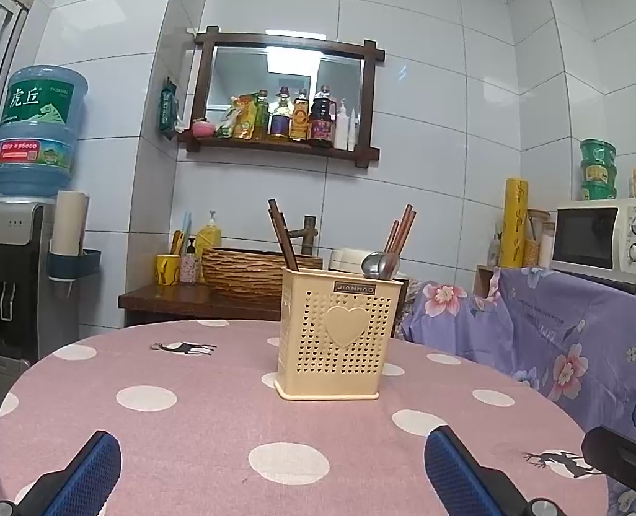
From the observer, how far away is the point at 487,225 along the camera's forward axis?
1.56 metres

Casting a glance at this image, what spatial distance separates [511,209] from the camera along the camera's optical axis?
1.35 meters

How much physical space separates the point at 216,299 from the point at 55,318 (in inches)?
18.78

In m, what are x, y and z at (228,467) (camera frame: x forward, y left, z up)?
(0.271, 0.071, -0.170)

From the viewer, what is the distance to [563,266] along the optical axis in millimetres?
1106

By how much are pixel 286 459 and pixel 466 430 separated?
0.23 meters

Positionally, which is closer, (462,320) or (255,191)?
(462,320)

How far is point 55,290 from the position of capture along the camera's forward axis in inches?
32.37

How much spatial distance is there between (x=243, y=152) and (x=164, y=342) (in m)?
1.03

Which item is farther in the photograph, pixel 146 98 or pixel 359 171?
pixel 359 171

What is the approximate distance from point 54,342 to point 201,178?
83.8 cm

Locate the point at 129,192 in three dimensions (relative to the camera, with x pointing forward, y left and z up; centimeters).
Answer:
(102.7, 55.2, 21.3)

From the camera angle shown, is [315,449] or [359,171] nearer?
[315,449]

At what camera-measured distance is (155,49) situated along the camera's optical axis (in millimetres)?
1015

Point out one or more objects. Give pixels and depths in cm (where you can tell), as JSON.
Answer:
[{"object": "round pink polka-dot table", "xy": [209, 465], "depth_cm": 26.8}, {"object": "microwave", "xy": [607, 235]}, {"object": "basket", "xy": [246, 274], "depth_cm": 104.6}, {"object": "cream perforated utensil holder", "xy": [336, 334], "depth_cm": 44.4}, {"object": "metal spoon", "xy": [380, 266], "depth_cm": 51.0}, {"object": "water dispenser", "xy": [7, 279]}]

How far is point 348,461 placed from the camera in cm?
30.6

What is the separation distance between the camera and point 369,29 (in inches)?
58.09

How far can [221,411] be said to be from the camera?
376 millimetres
